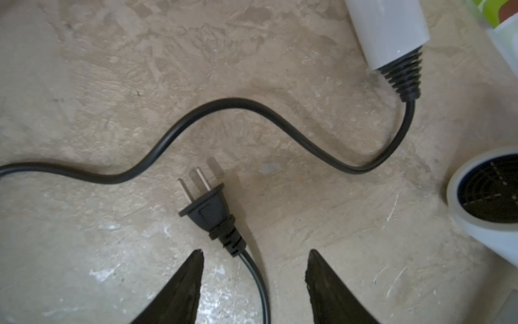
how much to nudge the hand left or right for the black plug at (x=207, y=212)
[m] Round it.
Should be 0.03 m to the left.

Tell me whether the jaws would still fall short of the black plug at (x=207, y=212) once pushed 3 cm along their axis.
Nope

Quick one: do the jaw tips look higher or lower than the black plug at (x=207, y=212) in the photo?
The jaw tips are lower in the photo.

